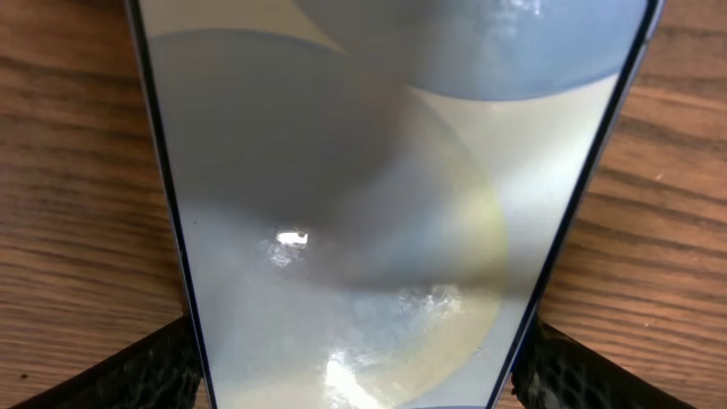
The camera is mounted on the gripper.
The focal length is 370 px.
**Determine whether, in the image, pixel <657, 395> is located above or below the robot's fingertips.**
In the image, pixel <657, 395> is below the robot's fingertips.

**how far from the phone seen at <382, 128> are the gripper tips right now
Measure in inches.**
The distance separating the phone seen at <382, 128> from the fingertips is 2.2 inches.

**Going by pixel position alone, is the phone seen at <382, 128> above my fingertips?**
Yes.

